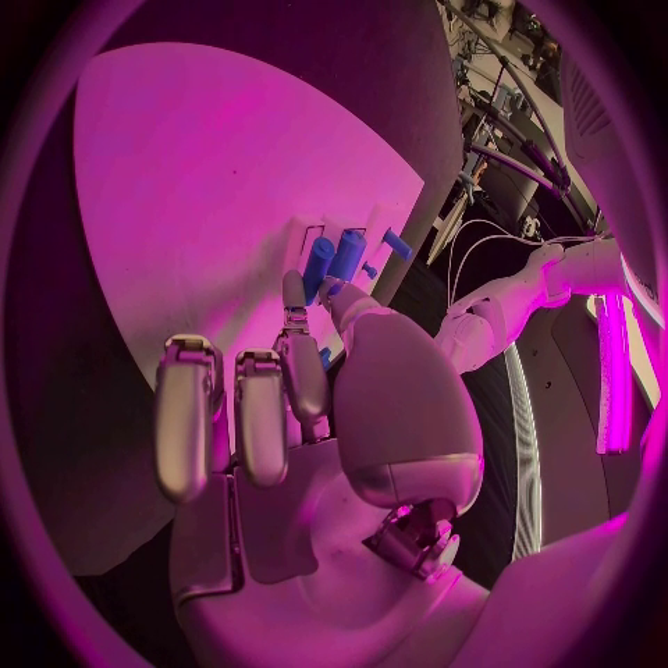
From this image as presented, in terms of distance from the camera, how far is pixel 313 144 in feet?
0.289

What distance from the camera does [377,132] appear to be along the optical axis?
0.119m

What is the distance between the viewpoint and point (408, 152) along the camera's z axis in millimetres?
171

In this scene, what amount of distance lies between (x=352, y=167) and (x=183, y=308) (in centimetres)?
14.1

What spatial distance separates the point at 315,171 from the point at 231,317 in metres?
0.096

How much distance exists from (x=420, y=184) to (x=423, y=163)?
0.036 metres

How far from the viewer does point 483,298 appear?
0.913 ft

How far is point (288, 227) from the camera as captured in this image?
0.115 metres

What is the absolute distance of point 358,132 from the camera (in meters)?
0.105

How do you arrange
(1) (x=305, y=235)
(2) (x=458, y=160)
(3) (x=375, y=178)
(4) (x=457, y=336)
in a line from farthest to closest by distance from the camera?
(2) (x=458, y=160) → (4) (x=457, y=336) → (3) (x=375, y=178) → (1) (x=305, y=235)

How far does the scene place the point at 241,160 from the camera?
6.6 centimetres

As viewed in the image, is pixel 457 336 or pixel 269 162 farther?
pixel 457 336

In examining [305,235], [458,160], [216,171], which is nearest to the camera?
[216,171]

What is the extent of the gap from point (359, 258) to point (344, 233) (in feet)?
0.079

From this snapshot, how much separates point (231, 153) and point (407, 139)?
7.50 inches

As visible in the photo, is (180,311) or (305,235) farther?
(305,235)

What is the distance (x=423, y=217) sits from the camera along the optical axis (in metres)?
0.407

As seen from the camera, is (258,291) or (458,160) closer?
(258,291)

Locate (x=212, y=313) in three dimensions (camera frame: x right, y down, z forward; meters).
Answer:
(-0.073, -0.010, 0.103)

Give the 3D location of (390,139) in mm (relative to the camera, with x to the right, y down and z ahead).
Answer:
(57, -145, 135)

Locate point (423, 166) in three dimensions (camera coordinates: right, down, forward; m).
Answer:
(0.147, -0.208, 0.226)

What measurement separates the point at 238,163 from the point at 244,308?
3.09 inches

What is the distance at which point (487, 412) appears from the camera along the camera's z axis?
49.98 inches
